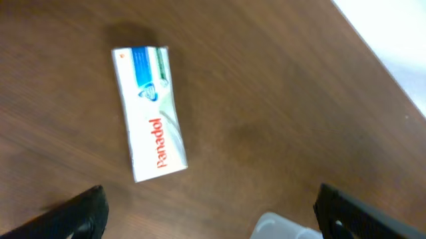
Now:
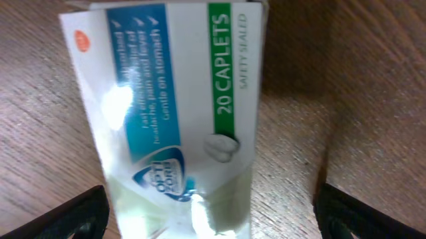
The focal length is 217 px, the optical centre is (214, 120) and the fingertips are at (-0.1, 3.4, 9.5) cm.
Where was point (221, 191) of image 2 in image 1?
[166, 98]
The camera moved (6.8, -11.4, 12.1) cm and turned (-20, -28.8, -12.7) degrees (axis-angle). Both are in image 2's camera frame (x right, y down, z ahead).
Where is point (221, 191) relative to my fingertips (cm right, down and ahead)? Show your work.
Match in image 1: (166, 98)
Lens distortion: small
Corrected for the turn = (166, 98) rotated by (20, 28.8, 12.7) degrees = (295, 14)
Shift in y = 14 - 191 = -177 px
Pixels from centre = 14 - 120 = -106 px
Depth = (focal length * move down - pixels from centre * move ahead) / shift = (217 * (-11.4) - (-106) * 12.1) / (-177) = (-2473.8 - (-1282.6)) / (-177) = -1191.2 / (-177) = 6.7 cm
Right of the camera = (x - centre x) * depth / focal length = (221 - 214) * 6.7 / 217 = 0.2 cm
Down from the camera = (y - centre y) * depth / focal length = (191 - 120) * 6.7 / 217 = 2.2 cm
From the fingertips = (right, down, depth) - fingertips = (0.2, 2.2, 6.7) - (-0.1, 3.4, 9.5) = (0.3, -1.2, -2.8) cm
Would the fingertips close on that exact spot? no
